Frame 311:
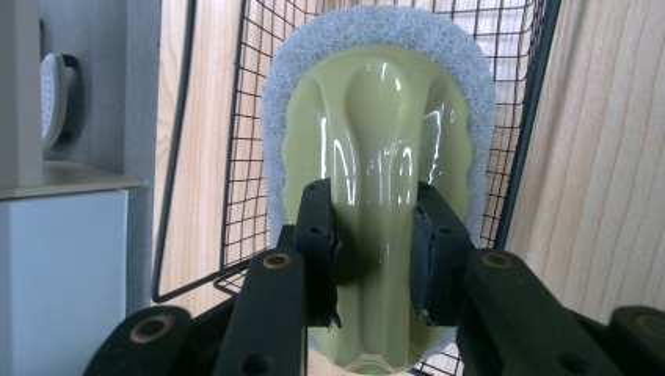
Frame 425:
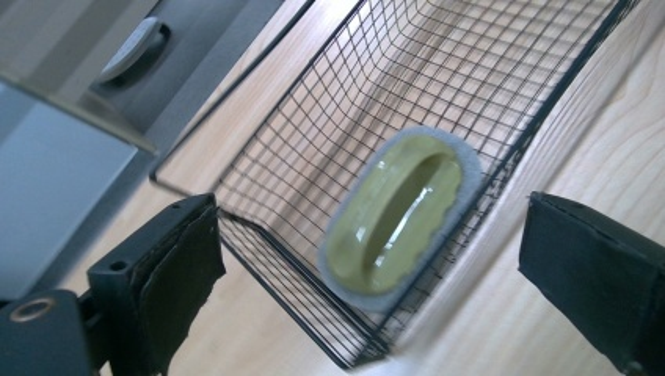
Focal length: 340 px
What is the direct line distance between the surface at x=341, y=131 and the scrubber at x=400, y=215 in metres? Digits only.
0.116
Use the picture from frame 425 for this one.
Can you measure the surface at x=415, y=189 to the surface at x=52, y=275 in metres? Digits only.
1.561
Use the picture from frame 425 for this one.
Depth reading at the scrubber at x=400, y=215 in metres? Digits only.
0.213
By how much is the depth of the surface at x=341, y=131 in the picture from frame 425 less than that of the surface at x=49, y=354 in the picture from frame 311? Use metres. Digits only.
0.818
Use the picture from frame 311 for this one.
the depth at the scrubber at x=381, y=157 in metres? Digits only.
0.084
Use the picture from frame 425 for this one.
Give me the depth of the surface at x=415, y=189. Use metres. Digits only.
0.213
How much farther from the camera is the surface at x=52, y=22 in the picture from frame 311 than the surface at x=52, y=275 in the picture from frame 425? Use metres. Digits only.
0.263
